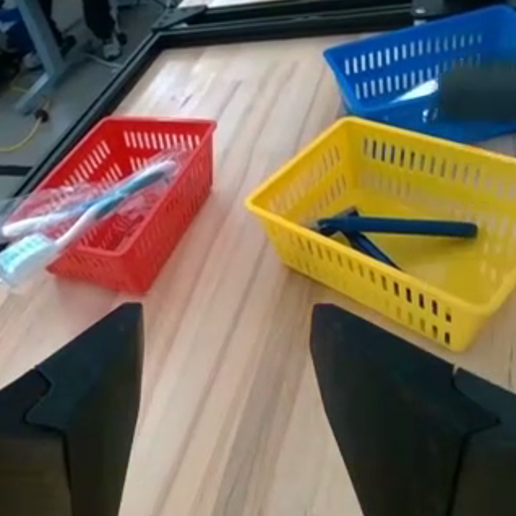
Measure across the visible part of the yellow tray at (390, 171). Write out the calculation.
Actual size ≈ 11.5 cm
Edge pixels: (360, 301), (443, 139)
Size in the image = √((443 - 360)² + (301 - 139)²) = 182 px
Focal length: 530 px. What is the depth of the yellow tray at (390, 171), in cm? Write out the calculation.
Distance = focal length · actual size / size in the image = 530 · 11.5 / 182 = 33.5 cm
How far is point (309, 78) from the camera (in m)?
0.535
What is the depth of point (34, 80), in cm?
296.1
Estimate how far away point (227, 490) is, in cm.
26.0
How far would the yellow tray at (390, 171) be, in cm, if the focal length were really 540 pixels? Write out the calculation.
Distance = focal length · actual size / size in the image = 540 · 11.5 / 182 = 34.1 cm
